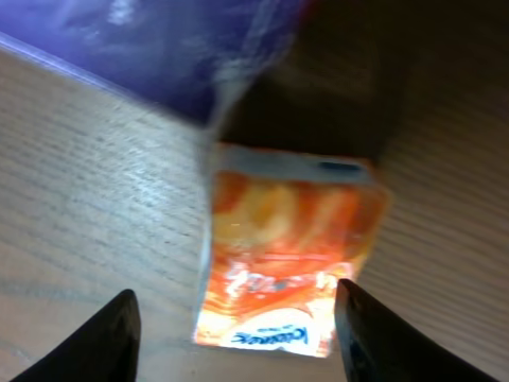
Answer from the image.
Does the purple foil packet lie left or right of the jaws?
Easy: left.

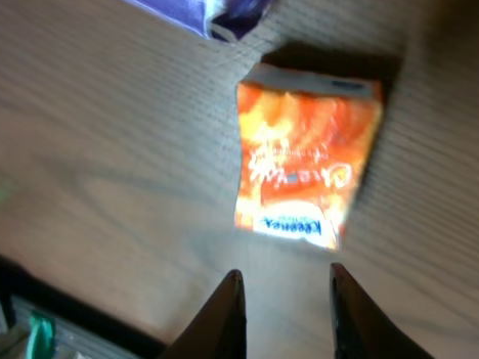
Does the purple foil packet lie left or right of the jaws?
Easy: left.

